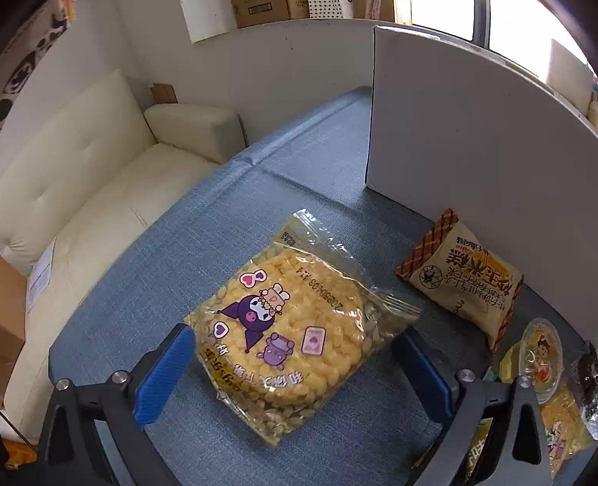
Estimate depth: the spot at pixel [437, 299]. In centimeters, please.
11.5
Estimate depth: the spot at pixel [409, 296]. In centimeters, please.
12.3
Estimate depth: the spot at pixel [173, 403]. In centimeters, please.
9.6
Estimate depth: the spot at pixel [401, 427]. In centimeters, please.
8.2
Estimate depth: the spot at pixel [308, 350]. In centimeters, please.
9.3
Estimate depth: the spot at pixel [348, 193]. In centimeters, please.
17.4
